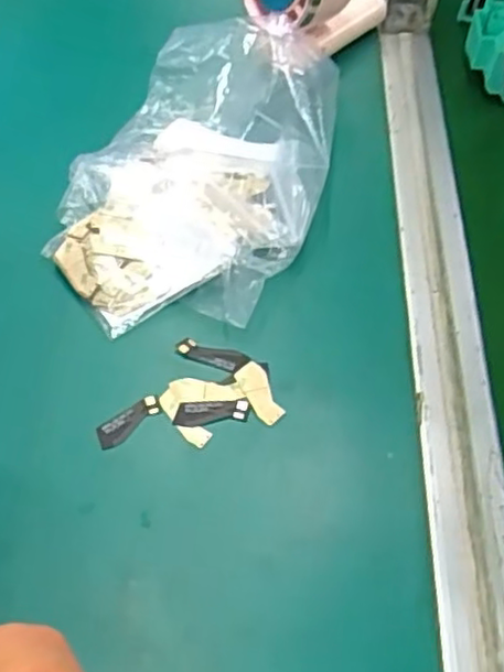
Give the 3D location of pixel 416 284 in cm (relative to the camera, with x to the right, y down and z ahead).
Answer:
(8.9, -2.4, 42.5)

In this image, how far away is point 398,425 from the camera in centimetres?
35.9

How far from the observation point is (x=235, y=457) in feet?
1.106

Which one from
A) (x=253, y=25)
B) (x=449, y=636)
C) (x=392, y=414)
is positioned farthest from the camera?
(x=253, y=25)

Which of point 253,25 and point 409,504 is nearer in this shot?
point 409,504

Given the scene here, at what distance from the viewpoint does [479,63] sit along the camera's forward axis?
1.835ft

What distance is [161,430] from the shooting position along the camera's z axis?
0.343m

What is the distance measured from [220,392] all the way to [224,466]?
4.2cm

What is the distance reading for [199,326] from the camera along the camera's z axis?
0.385 meters

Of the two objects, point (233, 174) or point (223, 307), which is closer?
point (223, 307)

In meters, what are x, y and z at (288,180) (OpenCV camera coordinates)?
(0.018, -0.084, 0.435)

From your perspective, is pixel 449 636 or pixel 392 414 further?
pixel 392 414

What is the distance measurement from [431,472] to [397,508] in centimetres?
2.7

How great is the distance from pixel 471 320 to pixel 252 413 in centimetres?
13.7

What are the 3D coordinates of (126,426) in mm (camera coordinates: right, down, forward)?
(-61, 45, 342)

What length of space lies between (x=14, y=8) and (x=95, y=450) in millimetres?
458

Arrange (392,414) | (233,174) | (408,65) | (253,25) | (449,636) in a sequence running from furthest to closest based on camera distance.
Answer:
1. (408,65)
2. (253,25)
3. (233,174)
4. (392,414)
5. (449,636)

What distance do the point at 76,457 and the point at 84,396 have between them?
0.035 meters

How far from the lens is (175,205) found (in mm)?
421

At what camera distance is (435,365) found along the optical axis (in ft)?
1.267

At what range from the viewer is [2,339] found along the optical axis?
372 mm

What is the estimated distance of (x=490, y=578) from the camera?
0.309 meters

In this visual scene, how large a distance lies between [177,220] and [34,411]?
137 millimetres
